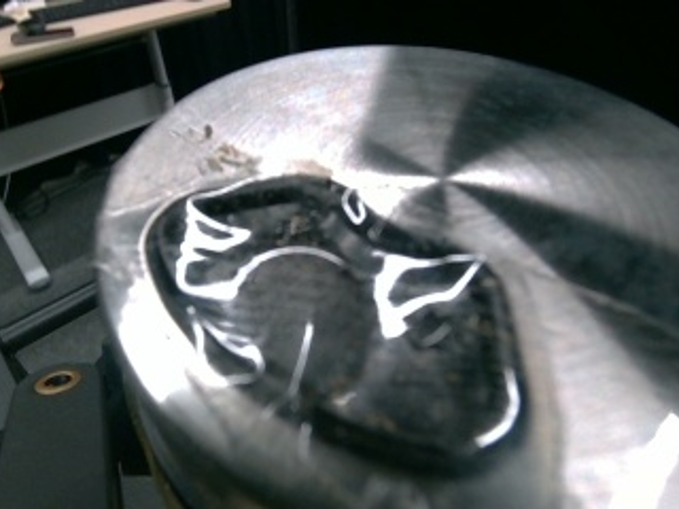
Input: Kindly provide the distance between point [145, 41] and point [96, 107]. I need it in feet. Leave out the unit.
Output: 1.2
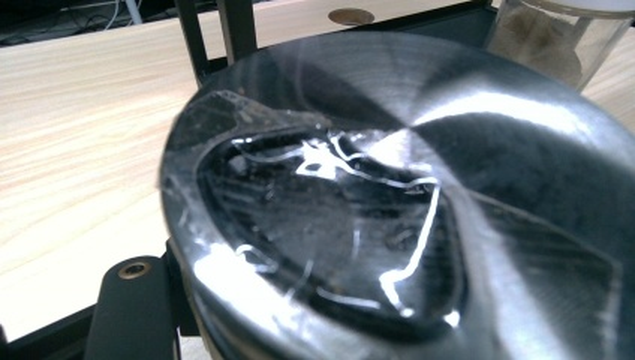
Input: Kindly provide the distance between point [111, 74] and point [54, 198]. I need it in feet. Leave out the unit.
Output: 0.4
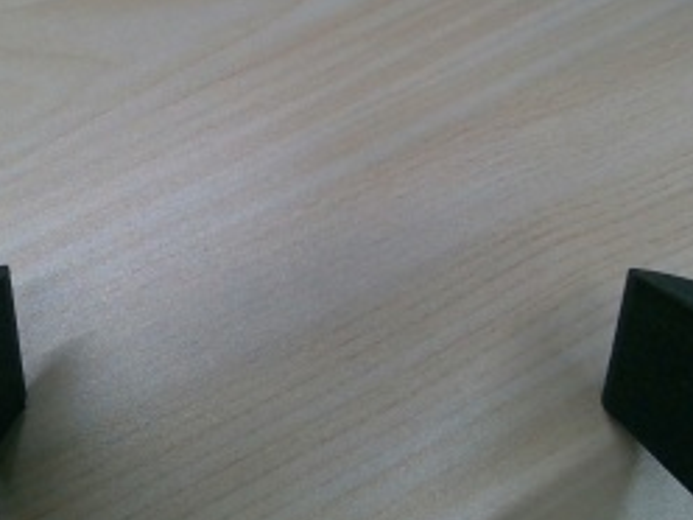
Input: Kindly provide the distance between point [342, 275] and point [635, 146]. I need it in feet. Leave out the unit.
Output: 0.3
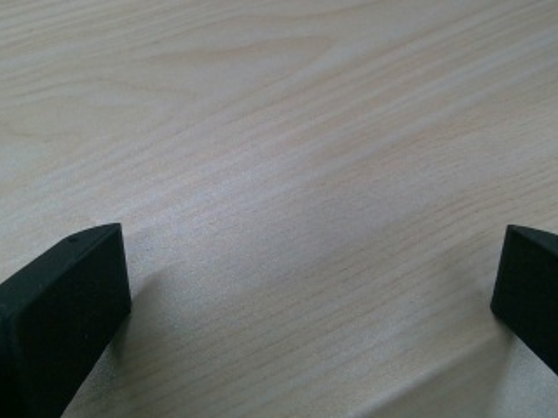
Input: Kindly provide the distance between point [314, 155] and point [82, 330]. I need it in feet. Leave out the unit.
Output: 0.3
